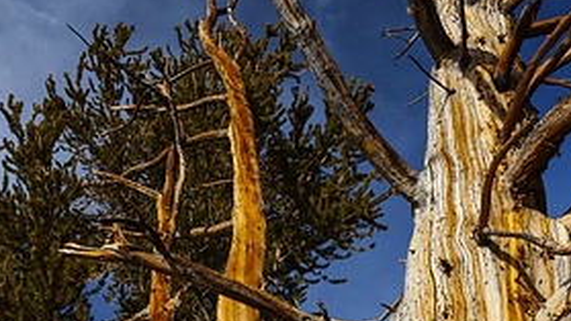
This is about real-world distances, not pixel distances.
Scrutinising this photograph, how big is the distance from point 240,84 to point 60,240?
13.2ft

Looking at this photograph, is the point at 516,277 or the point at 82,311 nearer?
the point at 516,277

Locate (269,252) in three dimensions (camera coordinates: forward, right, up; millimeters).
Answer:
(7785, -195, -1050)

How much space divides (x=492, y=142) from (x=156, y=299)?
6.54 ft

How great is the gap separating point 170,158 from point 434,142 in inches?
67.0

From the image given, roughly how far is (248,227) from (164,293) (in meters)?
0.71

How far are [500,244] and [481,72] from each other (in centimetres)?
103

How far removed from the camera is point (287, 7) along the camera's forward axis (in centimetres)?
332

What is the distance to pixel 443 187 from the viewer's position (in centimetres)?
300

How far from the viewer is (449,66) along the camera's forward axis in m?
3.48

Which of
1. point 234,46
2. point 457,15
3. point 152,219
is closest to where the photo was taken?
point 457,15

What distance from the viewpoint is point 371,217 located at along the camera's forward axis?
338 inches

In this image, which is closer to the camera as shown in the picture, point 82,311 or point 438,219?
point 438,219

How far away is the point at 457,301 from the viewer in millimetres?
2579

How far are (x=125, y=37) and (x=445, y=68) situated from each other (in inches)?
256

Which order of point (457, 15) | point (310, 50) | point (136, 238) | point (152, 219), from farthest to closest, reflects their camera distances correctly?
point (136, 238), point (152, 219), point (457, 15), point (310, 50)

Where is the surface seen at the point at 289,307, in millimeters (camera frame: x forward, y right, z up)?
(2600, 13, -562)

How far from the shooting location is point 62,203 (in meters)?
7.52

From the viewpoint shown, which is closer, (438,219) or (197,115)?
(438,219)

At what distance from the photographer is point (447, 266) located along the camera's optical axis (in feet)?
8.80

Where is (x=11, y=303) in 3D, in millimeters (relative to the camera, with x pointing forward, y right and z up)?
(6569, -2700, -1407)

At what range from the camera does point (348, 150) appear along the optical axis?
8607 mm

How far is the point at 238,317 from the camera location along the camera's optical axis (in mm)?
3362
